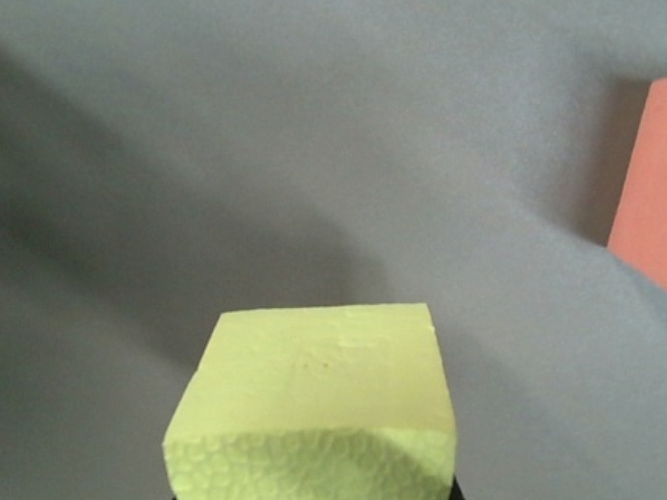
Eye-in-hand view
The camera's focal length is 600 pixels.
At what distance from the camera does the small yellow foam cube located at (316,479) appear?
~0.116 meters
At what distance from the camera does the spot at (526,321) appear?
~0.219 meters
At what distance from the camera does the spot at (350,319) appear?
~0.150 meters
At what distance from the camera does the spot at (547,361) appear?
~0.222 meters
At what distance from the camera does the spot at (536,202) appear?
~0.209 meters
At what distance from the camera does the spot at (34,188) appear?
~0.235 meters
